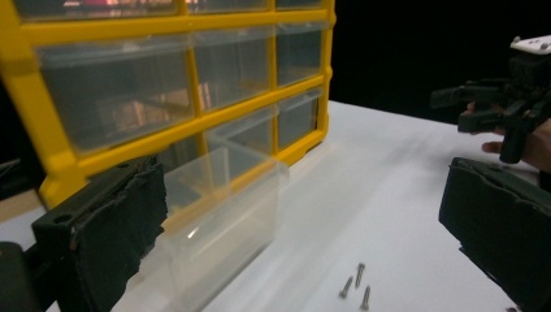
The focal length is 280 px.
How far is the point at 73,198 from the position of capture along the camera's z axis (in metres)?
0.064

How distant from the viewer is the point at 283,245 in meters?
0.295

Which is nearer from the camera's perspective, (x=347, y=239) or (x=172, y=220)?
(x=172, y=220)

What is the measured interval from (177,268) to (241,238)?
0.062 metres

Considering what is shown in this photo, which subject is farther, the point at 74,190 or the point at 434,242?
the point at 434,242

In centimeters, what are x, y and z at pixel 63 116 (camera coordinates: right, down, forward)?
(-15.5, -2.9, 20.4)

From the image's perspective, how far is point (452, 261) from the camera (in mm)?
273

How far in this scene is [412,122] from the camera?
1.904 ft

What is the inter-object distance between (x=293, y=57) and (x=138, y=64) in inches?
8.51

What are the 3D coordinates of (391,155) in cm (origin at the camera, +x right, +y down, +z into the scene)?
(19.1, -0.2, 46.3)

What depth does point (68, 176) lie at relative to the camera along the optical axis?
20.2 cm

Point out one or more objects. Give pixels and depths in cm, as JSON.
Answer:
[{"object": "organizer", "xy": [59, 163], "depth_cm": 19.7}]

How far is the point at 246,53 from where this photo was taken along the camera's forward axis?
323 millimetres

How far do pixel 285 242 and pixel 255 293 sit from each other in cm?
6.5

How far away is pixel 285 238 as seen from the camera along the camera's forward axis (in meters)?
0.303

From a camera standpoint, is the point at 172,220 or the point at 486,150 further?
the point at 486,150

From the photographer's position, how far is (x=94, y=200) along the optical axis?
6.3cm

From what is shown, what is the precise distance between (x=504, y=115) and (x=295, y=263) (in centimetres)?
29.1
